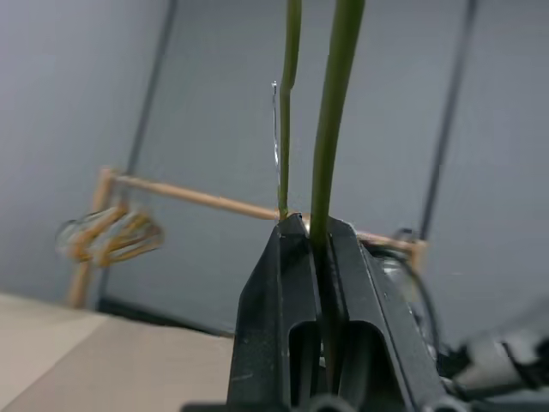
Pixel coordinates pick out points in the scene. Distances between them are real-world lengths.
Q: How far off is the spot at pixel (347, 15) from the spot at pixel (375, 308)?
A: About 0.05 metres
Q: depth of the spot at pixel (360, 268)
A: About 0.07 metres
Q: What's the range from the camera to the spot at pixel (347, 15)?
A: About 0.05 metres
